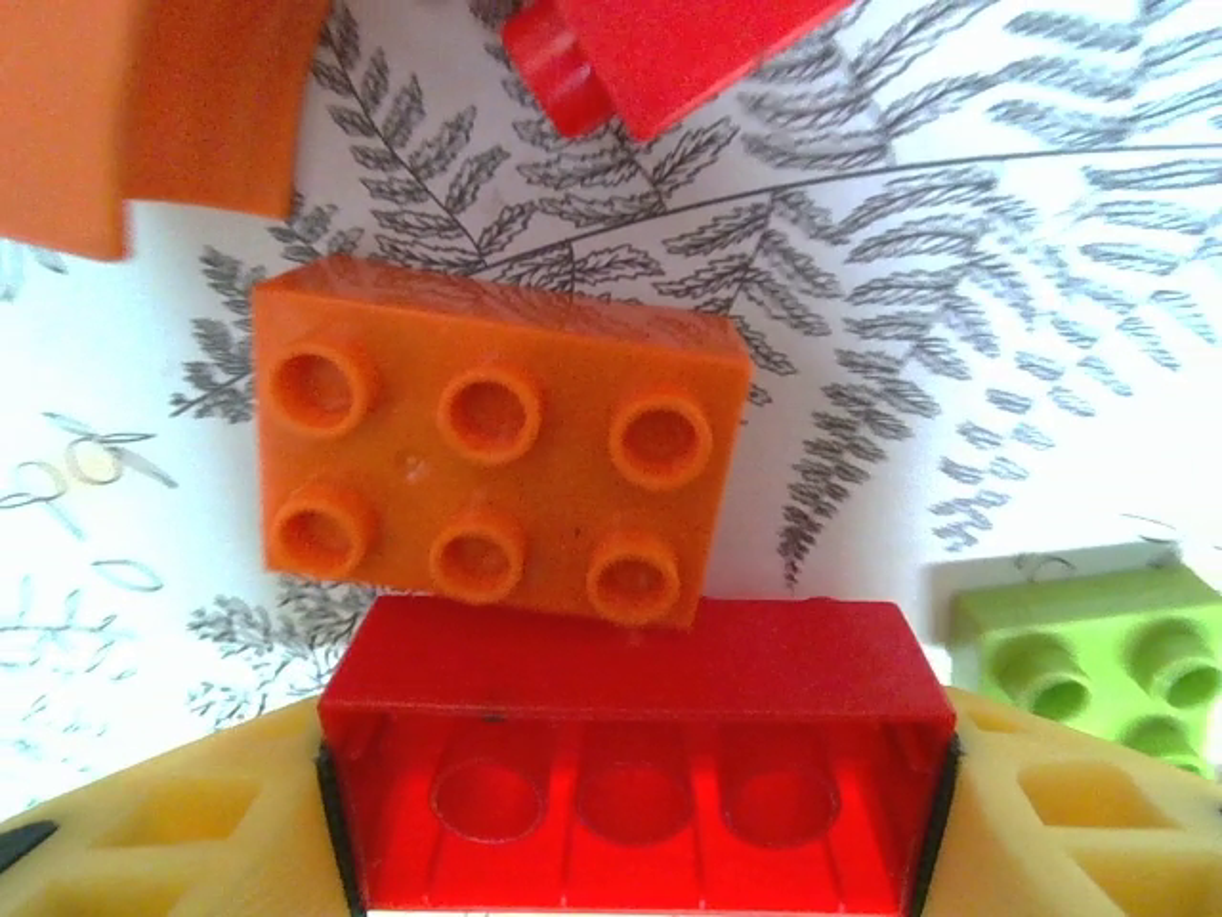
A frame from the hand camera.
[request] If I'm looking into the lens and want the light green brick at (1114, 654) moved next to the orange brick at (472, 440), do I move it to my right or left?
[reply] Right.
[request] If you subtract the horizontal image position of the light green brick at (1114, 654) from that of the orange brick at (472, 440), measured from the left edge, is the result positive?
[reply] No.
